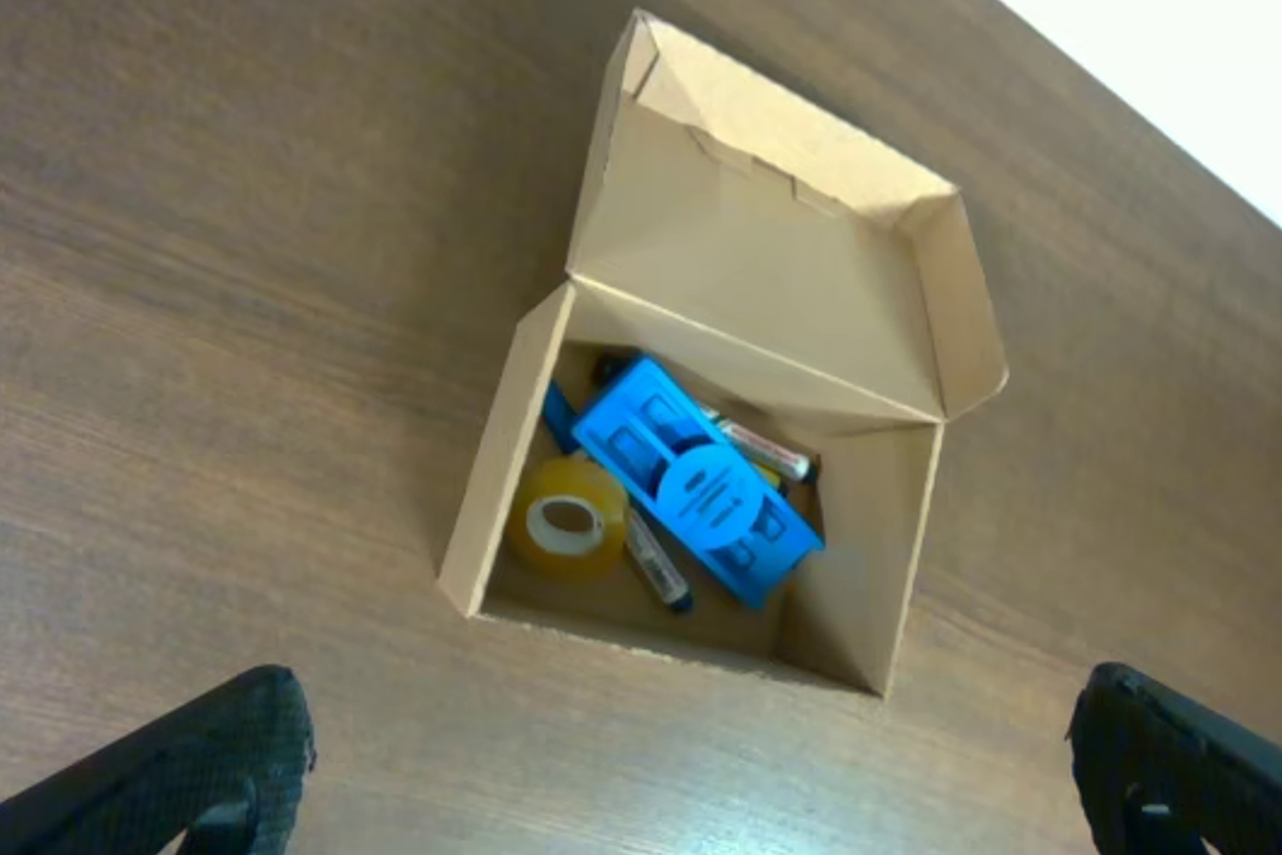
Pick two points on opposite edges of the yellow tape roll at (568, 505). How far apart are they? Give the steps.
Physical size: about 5.9 cm
Edges: (554, 576), (586, 459)
Apparent size = sqrt((586 - 554)^2 + (576 - 459)^2) = 121 px
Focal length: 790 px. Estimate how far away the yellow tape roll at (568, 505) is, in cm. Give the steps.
Distance from the camera = focal length * physical size / apparent size = 790 * 5.9 / 121 = 38.5 cm
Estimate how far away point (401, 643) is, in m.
0.366
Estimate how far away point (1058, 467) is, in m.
0.540
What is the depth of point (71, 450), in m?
0.319
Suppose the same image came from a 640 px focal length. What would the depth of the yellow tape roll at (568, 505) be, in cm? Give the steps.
Distance from the camera = focal length * physical size / apparent size = 640 * 5.9 / 121 = 31.2 cm
